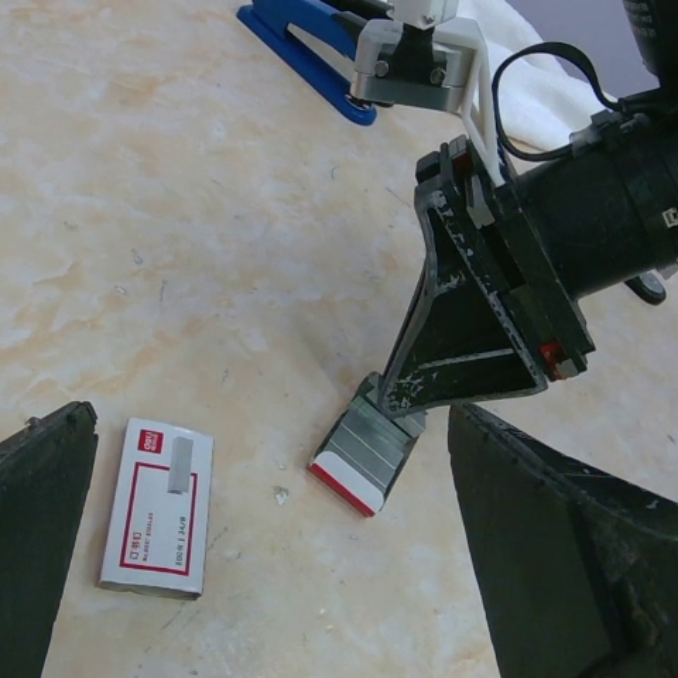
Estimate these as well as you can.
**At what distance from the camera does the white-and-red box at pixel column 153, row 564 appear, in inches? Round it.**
Approx. 9 inches

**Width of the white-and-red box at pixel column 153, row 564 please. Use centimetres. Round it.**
Approx. 4 centimetres

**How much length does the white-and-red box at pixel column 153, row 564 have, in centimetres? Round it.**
Approx. 7 centimetres

